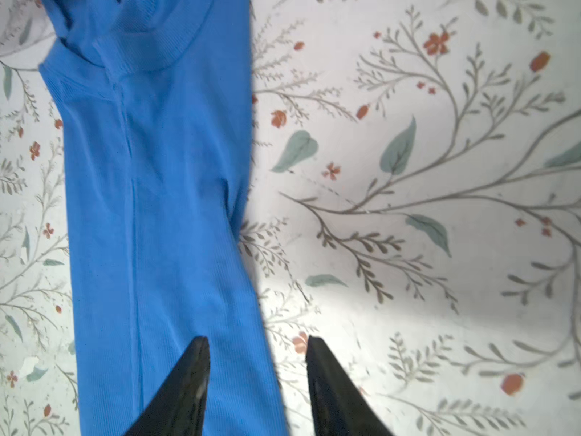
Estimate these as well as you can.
Sliding the blue cloth @ (145, 70) straight sideways out of the frame, which way is the shorter trip, right or left? left
If a hook dragged the blue cloth @ (145, 70) horizontally until it lined up with the picture's centre, would it move right or left? right
A puck slides from the floral table cover @ (423, 246) horizontally toward the left border of the image. Will it go over the image's central vertical line? yes
